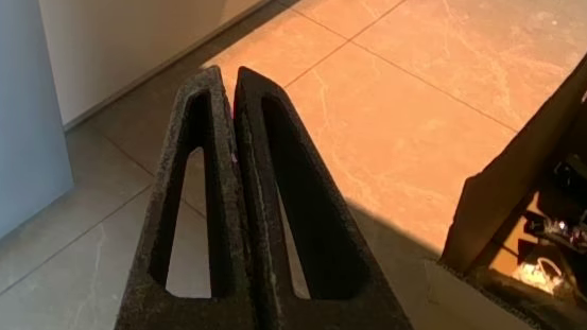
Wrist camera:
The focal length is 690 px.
What's the camera's distance to the surface at [64, 320]? (in meters) Tell me briefly. Answer: About 1.07 m from the camera.
Please estimate how far the surface at [513, 70] lies from the surface at [347, 54]. (in meters) Tell me briefly. Answer: It's about 0.36 m.
Find the distance between the surface at [513, 70] and the camera. (in meters) Tell me briefly. Answer: About 1.58 m from the camera.
dist the surface at [64, 320] to the surface at [400, 225]? (in meters) Tell me briefly. Answer: Approximately 0.61 m.
The surface at [93, 115] from the surface at [435, 54], distance? (in meters) Tell me briefly. Answer: About 0.77 m, straight-line.
Need the camera-distance difference: the surface at [435, 54] minus the surface at [93, 115]. (in meters) Tell me briefly. Answer: 0.24 m.
Estimate how far from the lens the surface at [244, 14] is. (in meters) Tell me briefly. Answer: Maybe 1.48 m.
